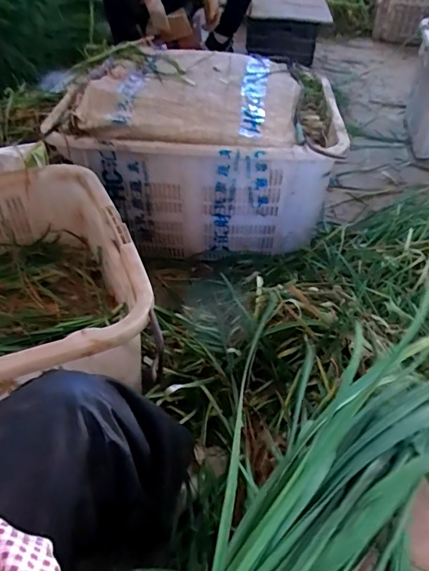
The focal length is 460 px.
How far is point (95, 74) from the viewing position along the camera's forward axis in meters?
1.085

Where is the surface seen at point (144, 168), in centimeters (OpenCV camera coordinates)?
(-15.2, -25.5, 99.3)

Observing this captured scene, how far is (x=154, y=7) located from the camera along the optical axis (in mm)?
1593

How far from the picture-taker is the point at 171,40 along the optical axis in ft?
5.945

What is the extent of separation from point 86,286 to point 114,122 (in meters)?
0.347

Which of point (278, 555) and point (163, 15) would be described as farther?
point (163, 15)

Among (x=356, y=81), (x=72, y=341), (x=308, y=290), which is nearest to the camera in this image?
(x=72, y=341)

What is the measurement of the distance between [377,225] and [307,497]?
2.875 ft

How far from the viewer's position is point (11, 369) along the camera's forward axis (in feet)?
1.817

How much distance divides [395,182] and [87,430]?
4.562 feet

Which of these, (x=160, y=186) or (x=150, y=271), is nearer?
(x=160, y=186)

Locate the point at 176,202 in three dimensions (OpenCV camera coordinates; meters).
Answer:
(-0.089, -0.194, 1.068)

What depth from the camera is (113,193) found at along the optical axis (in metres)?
1.061

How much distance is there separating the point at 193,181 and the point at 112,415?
2.296ft

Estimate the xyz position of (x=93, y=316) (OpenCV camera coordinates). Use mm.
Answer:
(-213, 54, 802)

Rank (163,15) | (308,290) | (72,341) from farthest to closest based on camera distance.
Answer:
(163,15) → (308,290) → (72,341)

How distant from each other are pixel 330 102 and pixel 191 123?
38.3cm

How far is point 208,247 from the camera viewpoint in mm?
1167

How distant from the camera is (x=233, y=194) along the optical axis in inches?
40.32

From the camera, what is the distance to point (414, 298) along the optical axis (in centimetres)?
87.2

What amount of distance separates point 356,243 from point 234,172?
0.341m

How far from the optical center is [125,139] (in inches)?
37.54

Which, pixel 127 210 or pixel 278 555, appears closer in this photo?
pixel 278 555
